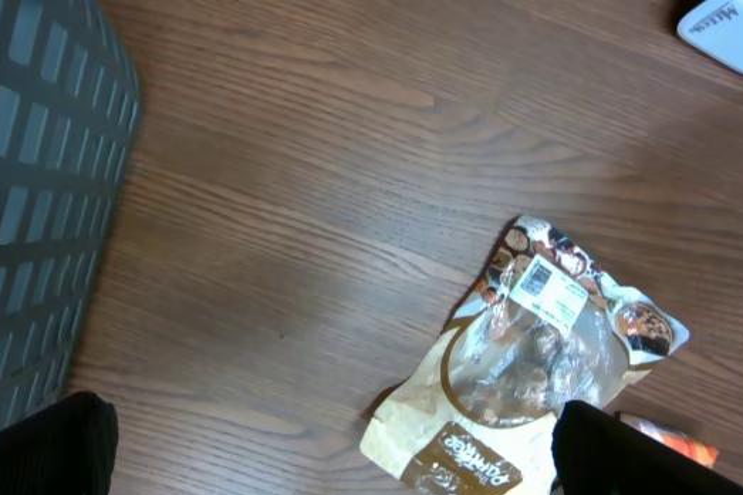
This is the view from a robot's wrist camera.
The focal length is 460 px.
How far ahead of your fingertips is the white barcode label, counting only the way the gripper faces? Approx. 22.8 centimetres.
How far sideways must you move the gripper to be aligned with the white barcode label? Right by 16.3 centimetres.
